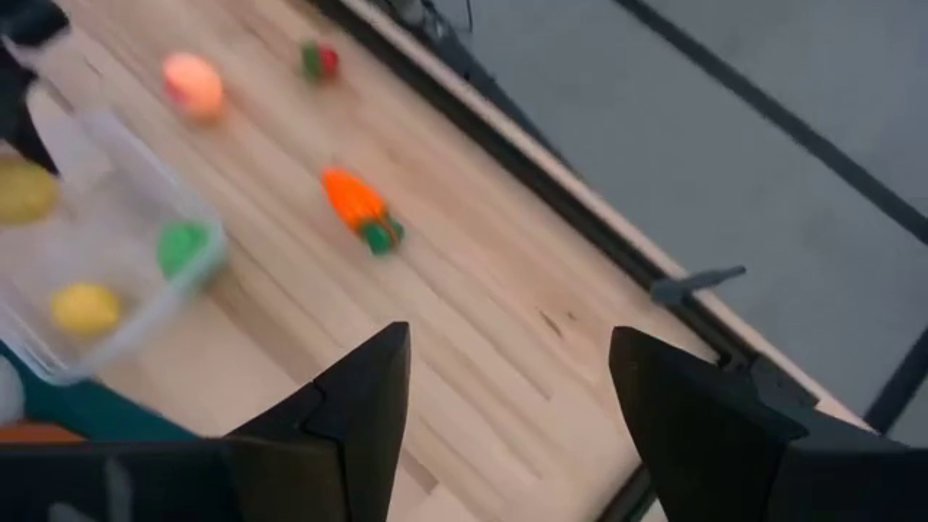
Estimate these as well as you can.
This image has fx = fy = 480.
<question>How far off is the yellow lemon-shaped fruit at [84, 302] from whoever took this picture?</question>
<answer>Around 15.0 inches.</answer>
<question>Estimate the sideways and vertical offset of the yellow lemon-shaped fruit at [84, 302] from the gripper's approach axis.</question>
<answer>You'd move 12.4 inches left and 4.2 inches down.</answer>
